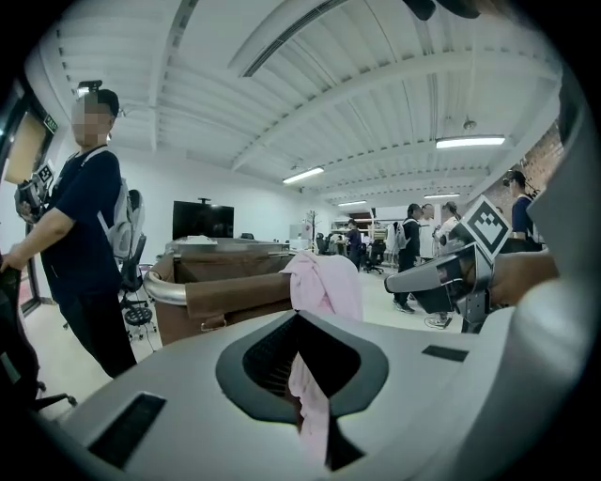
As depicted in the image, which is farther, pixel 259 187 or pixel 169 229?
pixel 259 187

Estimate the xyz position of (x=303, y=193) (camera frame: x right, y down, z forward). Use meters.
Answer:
(0.256, -1.601, 5.036)

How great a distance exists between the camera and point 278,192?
423.8 cm

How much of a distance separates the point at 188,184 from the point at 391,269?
6.093 meters

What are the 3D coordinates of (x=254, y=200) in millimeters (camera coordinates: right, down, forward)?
(-1126, -1003, 3669)

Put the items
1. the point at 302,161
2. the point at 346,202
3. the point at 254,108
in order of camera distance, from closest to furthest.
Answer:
the point at 254,108, the point at 302,161, the point at 346,202

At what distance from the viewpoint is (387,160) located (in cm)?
272.0

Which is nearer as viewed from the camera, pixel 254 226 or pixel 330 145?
pixel 330 145

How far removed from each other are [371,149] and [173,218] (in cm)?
396.5

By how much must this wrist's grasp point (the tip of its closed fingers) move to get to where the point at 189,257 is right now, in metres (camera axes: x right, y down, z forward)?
(-0.311, 0.004, 0.232)

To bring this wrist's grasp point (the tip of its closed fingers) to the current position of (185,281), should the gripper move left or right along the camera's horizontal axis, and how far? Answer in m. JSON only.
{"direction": "left", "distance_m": 0.319}

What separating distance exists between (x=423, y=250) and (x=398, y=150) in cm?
195.9

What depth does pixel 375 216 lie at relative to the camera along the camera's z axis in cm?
468.4

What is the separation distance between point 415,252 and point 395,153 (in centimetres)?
196.1

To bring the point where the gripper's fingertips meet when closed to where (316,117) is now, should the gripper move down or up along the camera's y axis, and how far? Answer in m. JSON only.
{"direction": "up", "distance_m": 1.888}

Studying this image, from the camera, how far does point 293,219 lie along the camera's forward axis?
4700mm

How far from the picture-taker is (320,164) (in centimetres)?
329.2

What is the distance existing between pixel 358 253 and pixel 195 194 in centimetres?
369.1

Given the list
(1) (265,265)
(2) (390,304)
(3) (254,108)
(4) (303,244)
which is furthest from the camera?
(4) (303,244)

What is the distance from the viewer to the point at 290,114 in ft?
5.514

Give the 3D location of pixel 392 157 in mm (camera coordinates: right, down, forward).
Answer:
(1911, -1616, 2305)

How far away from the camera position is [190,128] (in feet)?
5.657

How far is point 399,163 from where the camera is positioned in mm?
2767

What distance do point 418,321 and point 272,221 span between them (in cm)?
394.3

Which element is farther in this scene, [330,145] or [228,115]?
[330,145]

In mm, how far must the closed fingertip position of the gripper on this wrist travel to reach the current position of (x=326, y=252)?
3691

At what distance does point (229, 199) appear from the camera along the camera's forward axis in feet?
10.412
